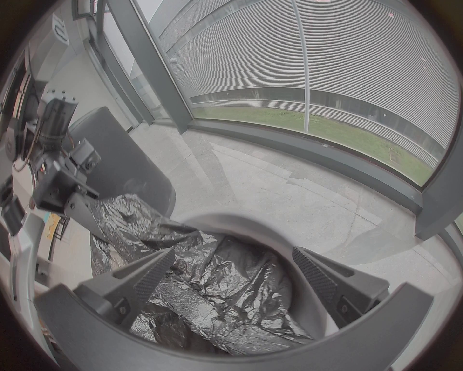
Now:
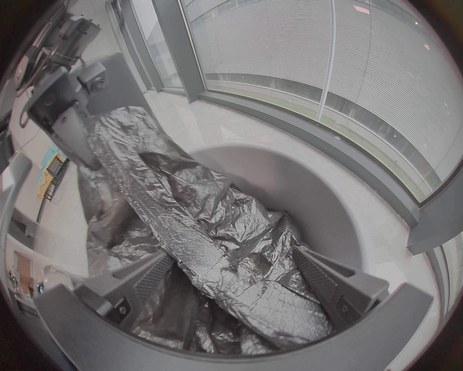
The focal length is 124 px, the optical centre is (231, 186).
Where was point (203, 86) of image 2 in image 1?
[190, 115]
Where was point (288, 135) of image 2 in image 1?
[277, 152]
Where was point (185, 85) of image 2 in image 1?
[172, 116]
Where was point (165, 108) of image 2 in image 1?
[159, 141]
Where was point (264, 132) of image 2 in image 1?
[254, 154]
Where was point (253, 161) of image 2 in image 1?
[237, 215]
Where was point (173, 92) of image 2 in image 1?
[163, 124]
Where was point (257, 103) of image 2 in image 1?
[244, 124]
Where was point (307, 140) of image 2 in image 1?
[297, 154]
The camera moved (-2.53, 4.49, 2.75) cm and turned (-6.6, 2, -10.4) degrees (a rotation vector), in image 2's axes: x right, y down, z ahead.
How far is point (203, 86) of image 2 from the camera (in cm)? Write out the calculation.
In image 1: (190, 115)
Lens distortion: too large to triangulate
Estimated depth ≈ 77.0 cm
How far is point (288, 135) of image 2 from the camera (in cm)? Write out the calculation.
In image 1: (277, 152)
Lens distortion: too large to triangulate
Estimated depth ≈ 45.6 cm
